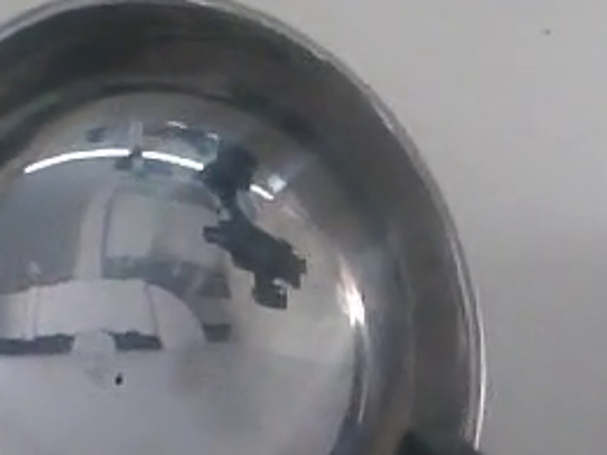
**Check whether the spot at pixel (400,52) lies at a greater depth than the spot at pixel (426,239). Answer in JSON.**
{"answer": true}

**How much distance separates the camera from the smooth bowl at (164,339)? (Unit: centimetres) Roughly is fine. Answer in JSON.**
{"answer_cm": 24}

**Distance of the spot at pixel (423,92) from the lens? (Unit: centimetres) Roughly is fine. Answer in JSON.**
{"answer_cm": 36}

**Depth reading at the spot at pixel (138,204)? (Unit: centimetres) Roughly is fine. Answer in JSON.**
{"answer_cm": 24}

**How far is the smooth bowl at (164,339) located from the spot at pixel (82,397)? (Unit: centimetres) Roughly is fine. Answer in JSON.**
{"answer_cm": 2}

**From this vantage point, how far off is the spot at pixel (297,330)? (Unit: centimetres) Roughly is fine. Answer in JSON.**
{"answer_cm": 25}

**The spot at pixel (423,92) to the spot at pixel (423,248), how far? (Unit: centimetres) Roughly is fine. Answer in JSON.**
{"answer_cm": 12}

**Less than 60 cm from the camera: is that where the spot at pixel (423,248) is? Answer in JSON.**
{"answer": true}

